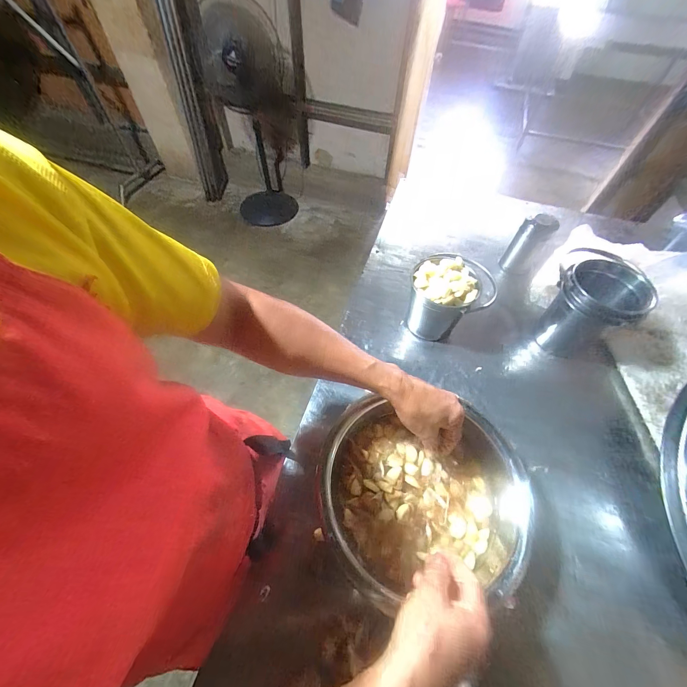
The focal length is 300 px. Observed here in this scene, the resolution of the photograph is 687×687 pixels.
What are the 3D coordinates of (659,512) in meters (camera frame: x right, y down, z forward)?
(0.514, 0.276, 0.492)

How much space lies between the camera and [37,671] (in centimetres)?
13.5

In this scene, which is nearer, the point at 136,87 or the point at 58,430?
the point at 58,430

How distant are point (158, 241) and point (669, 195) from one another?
2450 millimetres

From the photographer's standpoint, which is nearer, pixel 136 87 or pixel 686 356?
pixel 686 356

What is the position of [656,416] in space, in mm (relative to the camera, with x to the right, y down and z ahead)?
(586, 138, 566)

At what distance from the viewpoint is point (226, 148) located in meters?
1.912

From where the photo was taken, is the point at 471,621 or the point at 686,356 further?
the point at 686,356

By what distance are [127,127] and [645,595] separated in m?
2.918

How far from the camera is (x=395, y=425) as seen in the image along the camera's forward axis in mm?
518

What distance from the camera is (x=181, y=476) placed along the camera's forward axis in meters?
0.234

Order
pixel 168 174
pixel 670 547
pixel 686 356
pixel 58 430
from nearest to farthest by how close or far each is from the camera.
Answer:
pixel 58 430 → pixel 670 547 → pixel 686 356 → pixel 168 174

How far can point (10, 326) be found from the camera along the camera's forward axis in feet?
0.478

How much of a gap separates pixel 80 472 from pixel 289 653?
15.82 inches

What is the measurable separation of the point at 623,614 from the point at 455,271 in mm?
580

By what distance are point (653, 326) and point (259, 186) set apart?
2.114 meters

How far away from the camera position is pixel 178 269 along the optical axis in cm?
27.3

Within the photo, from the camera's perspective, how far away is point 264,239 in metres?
1.987

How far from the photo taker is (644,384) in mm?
602

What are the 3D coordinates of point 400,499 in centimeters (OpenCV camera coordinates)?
(8.6, 23.4, 45.3)

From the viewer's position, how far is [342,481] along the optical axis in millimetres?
470

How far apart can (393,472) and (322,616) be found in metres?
0.211

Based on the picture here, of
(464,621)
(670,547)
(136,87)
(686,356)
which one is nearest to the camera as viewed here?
(464,621)
